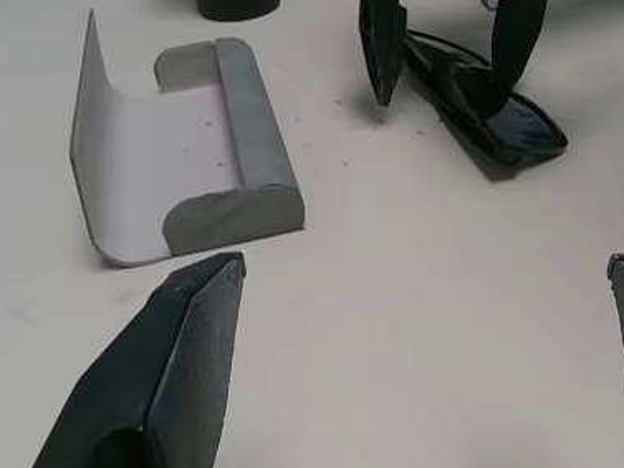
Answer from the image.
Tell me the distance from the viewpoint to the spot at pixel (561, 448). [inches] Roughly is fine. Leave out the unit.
7
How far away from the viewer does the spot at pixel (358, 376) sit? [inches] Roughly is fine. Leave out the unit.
8
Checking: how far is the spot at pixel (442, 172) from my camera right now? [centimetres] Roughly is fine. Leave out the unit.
30
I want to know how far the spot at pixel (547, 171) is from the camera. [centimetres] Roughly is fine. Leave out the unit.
29
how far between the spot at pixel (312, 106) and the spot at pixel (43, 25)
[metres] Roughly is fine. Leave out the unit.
0.25
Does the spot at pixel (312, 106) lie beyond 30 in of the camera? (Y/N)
N
